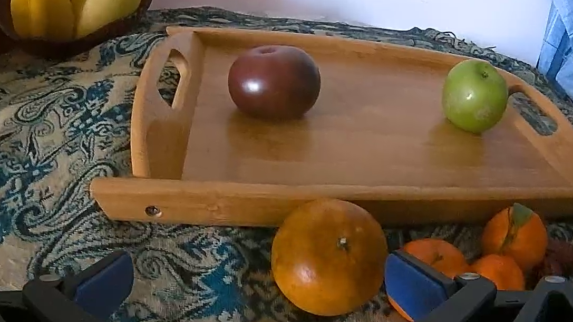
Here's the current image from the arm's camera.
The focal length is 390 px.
how wide would u say the dark red apple at column 273, row 81 is
Use cm. Answer: ~6.5cm
Depth estimate for the green apple at column 475, row 93, please. Use cm. Answer: ~27.1cm
farther from camera: the wooden tray at column 376, row 143 or the large orange at column 329, row 247? Answer: The wooden tray
Depth of the dark red apple at column 273, row 81 from the viewer in cm? Answer: ~26.0cm
